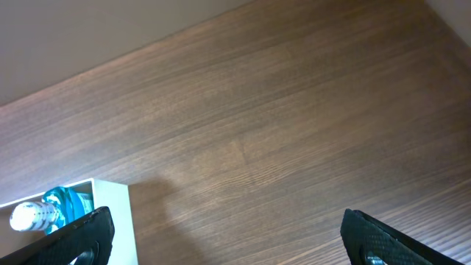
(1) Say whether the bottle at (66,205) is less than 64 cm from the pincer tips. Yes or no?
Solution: Yes
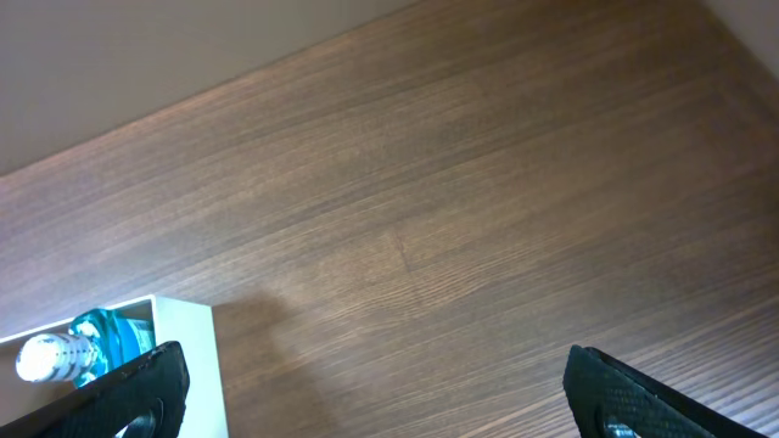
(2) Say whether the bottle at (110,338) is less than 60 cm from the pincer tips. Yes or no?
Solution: Yes
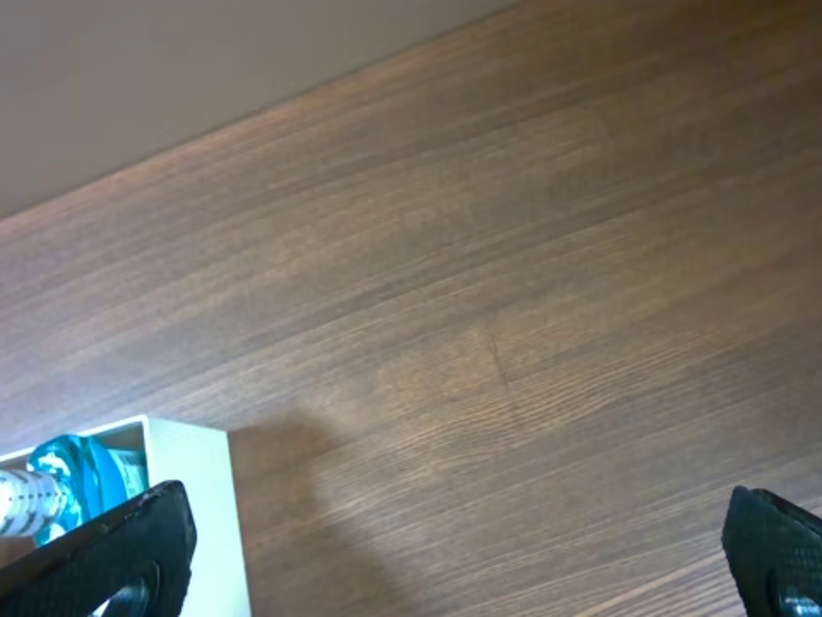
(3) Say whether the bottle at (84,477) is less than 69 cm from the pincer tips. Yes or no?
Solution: Yes
